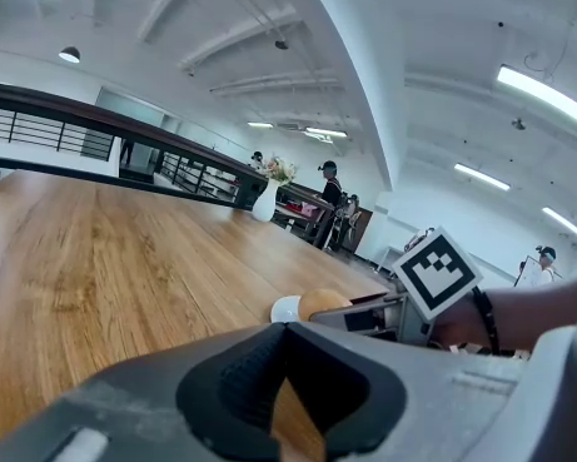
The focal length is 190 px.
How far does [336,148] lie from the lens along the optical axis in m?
4.956

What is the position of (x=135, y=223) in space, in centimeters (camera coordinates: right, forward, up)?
(-31.9, 32.8, 1.4)

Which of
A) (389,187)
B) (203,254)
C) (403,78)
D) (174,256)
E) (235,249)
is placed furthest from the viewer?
(389,187)

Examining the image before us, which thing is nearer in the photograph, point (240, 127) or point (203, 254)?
point (203, 254)

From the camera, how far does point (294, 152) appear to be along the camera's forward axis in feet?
17.871

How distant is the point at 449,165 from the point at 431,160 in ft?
1.639

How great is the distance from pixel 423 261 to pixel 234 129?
6.593 m

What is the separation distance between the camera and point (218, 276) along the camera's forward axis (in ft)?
0.994

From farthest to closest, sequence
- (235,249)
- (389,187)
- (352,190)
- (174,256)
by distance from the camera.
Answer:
(352,190) > (389,187) > (235,249) > (174,256)

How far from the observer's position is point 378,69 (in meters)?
1.599

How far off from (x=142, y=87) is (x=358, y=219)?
7.139m

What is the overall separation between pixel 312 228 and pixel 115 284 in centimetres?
212.7

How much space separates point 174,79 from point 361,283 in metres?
6.757

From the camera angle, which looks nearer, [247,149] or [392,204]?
[392,204]

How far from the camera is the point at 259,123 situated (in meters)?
5.294

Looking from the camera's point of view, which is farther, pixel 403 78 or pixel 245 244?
pixel 403 78

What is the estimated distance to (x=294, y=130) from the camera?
5037 millimetres

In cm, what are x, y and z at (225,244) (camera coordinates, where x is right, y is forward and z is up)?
(-15.0, 43.9, -3.4)

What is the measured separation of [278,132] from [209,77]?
270.7 centimetres

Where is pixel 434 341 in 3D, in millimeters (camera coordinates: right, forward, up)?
(147, 149, -110)

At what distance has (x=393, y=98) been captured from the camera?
7.350 feet

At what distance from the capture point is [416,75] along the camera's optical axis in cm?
209.1

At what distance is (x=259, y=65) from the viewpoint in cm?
337.2
